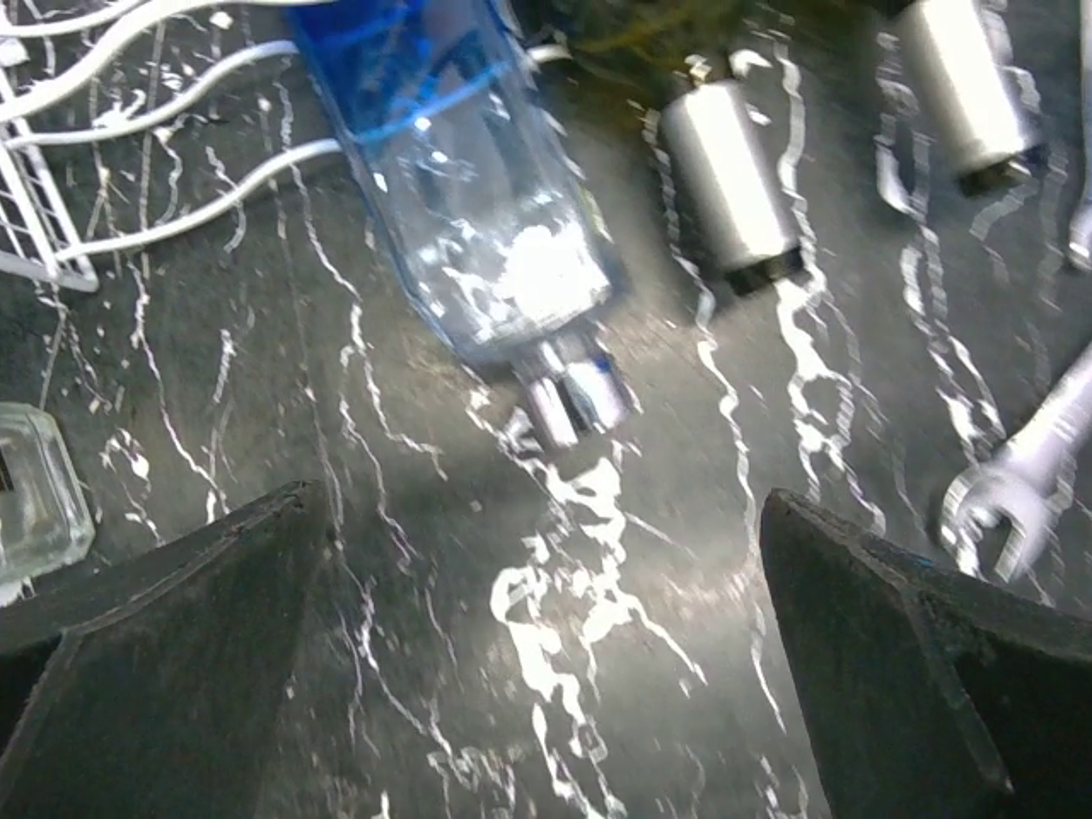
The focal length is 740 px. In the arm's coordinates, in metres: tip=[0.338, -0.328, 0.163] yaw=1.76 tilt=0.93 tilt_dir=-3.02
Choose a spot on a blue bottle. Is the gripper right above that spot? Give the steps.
Blue bottle: at (482, 205)
Spot straight below the gripper: (511, 479)
Error right in the image ≈ -0.012 m
Error up in the image ≈ 0.083 m
Image right, in the arm's axes = (cos(yaw), sin(yaw)) = (cos(1.76), sin(1.76)) = (-0.188, 0.982)
Image up, in the arm's axes = (-sin(yaw), cos(yaw)) = (-0.982, -0.188)
Move = error right · image right + error up · image up = -0.012 · (-0.188, 0.982) + 0.083 · (-0.982, -0.188) = (-0.079, -0.027) m
Goal = tip + move = (0.338, -0.328) + (-0.079, -0.027) = (0.259, -0.355) m
Length of the move = √((-0.079)² + (-0.027)²) = 0.083 m
Lined up (within 0.02 m)? 0.083 ≥ 0.02, so no
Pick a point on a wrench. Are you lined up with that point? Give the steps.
Wrench: at (1004, 490)
Spot straight below the gripper: (511, 479)
Error right in the image ≈ 0.201 m
Error up in the image ≈ -0.005 m
Image right, in the arm's axes = (cos(yaw), sin(yaw)) = (cos(1.76), sin(1.76)) = (-0.188, 0.982)
Image up, in the arm's axes = (-sin(yaw), cos(yaw)) = (-0.982, -0.188)
Move = error right · image right + error up · image up = 0.201 · (-0.188, 0.982) + (-0.005) · (-0.982, -0.188) = (-0.033, 0.198) m
Goal = tip + move = (0.338, -0.328) + (-0.033, 0.198) = (0.305, -0.130) m
Length of the move = √((-0.033)² + 0.198²) = 0.201 m
Lined up (within 0.02 m)? 0.201 ≥ 0.02, so no
